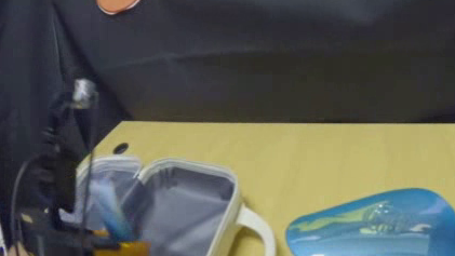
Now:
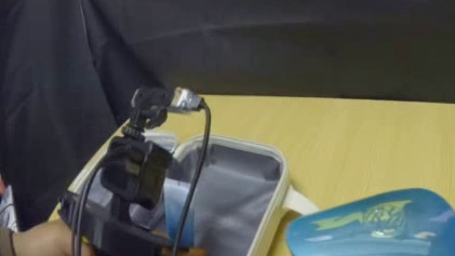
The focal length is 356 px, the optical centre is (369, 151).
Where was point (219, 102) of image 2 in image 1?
[180, 128]
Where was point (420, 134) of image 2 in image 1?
[369, 153]
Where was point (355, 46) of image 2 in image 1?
[305, 72]
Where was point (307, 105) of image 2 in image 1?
[262, 129]
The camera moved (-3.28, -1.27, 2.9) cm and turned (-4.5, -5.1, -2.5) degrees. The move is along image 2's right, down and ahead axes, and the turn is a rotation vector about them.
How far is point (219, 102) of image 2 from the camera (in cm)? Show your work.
Match in image 1: (180, 128)
Lens distortion: too large to triangulate
Estimated depth ≈ 79.1 cm
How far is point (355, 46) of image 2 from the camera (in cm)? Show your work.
Match in image 1: (305, 72)
Lens distortion: too large to triangulate
Estimated depth ≈ 69.0 cm
